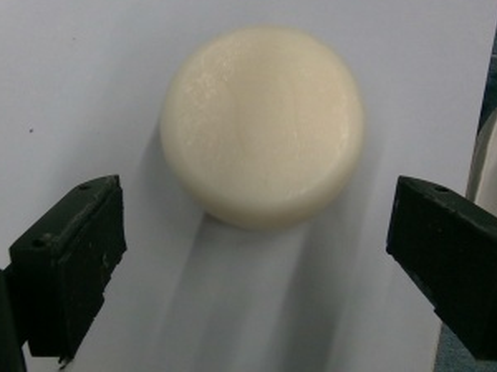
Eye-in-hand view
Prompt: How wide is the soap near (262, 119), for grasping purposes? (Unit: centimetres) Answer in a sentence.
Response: It's about 6.2 cm across.

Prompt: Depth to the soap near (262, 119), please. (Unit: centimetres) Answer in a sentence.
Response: Its depth is about 10.9 cm.

